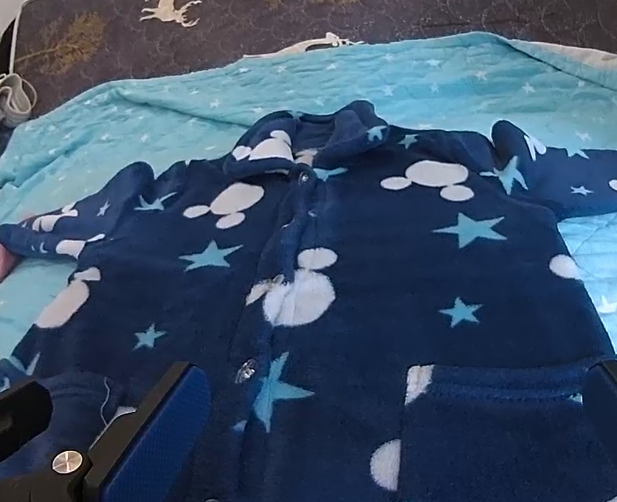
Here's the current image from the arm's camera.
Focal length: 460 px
How distant is point (240, 8) from point (80, 34), in millimeters? Leave out the unit.
563

Taking point (264, 460) as the closer one, how much farther is point (80, 34), in millimeters? Leave out the unit.
1017

Depth of point (240, 8) from the viewer, in millimeters? Leave out the unit.
1113

Of point (149, 21) and point (367, 385), which lies nearer to the camera?
point (367, 385)

Where along the depth axis is point (559, 213), counting from the camera, in millimeters? Leave out the unit.
367

